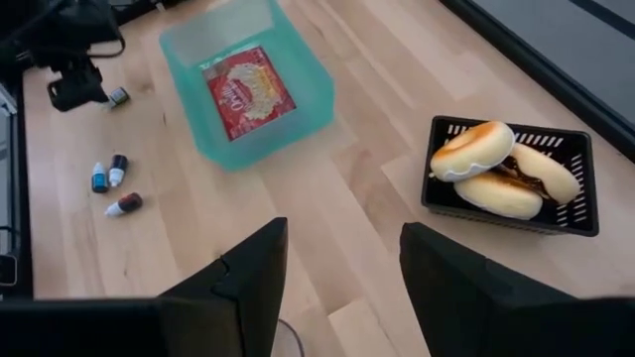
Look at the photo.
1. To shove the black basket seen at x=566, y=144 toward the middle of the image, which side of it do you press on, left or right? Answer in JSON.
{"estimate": "right"}
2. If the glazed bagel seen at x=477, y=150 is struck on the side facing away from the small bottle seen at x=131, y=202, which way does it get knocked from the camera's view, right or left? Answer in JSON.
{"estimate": "left"}
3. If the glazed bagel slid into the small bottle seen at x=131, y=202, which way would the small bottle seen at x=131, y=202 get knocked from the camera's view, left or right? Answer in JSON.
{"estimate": "left"}
